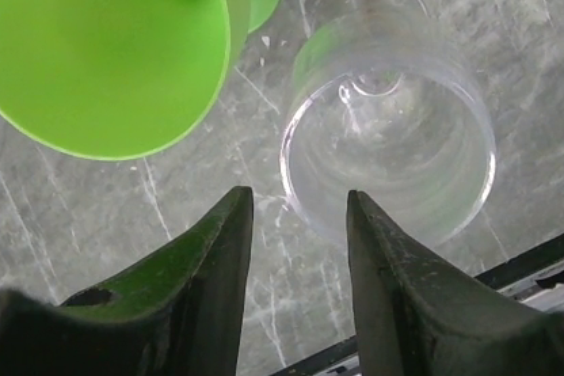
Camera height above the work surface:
31.0 cm
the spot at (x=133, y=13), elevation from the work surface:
8.3 cm
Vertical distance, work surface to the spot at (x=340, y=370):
0.0 cm
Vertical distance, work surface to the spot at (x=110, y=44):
10.5 cm
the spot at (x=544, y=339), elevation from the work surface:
27.9 cm
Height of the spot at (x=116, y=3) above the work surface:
9.0 cm
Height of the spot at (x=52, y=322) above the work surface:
27.8 cm
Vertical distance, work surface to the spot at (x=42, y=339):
27.9 cm
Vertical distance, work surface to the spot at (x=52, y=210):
0.0 cm
